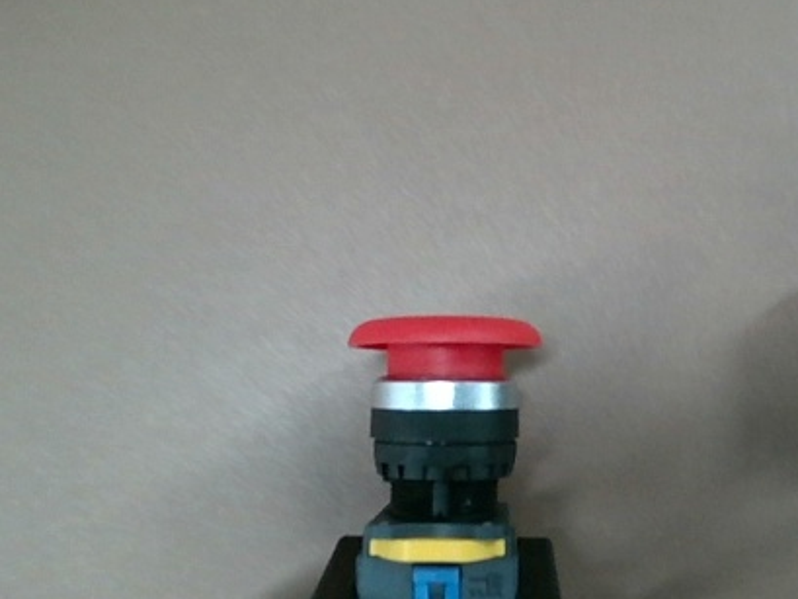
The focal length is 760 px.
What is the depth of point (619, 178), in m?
0.18
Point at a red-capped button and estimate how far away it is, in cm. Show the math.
Position in the image: (430, 346)
Edge pixels: (363, 348), (527, 348)
Apparent size = 527 - 363 = 164 px
Actual size ≈ 3.2 cm
Depth = focal length · actual size / apparent size = 760 · 3.2 / 164 = 14.8 cm
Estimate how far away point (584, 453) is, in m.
0.17
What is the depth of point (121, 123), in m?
0.18
